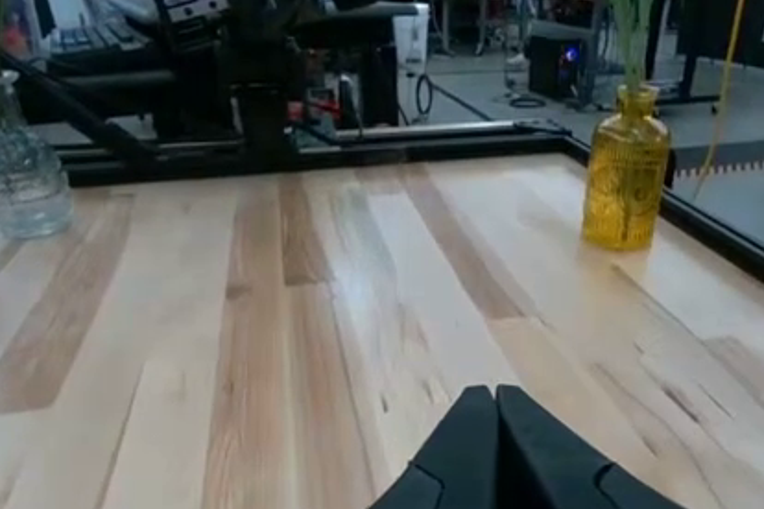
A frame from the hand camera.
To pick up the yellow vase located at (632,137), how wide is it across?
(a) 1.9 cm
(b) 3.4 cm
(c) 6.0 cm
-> c
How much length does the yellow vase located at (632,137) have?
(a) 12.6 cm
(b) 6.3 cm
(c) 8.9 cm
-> a
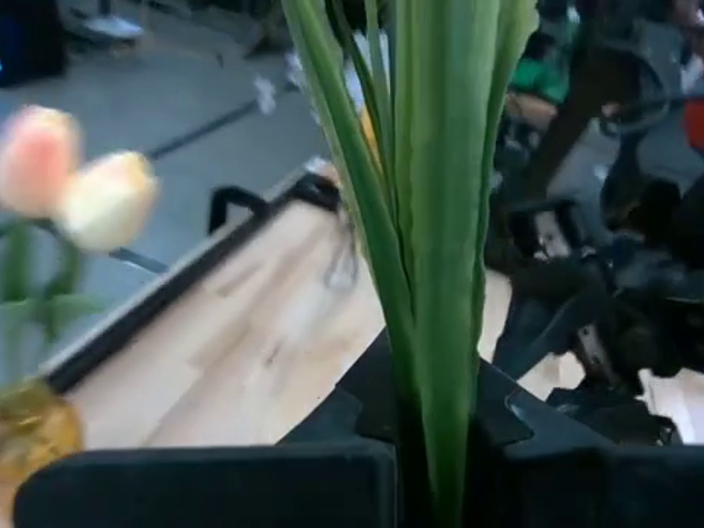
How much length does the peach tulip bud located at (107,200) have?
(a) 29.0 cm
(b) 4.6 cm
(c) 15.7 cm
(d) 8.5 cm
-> b
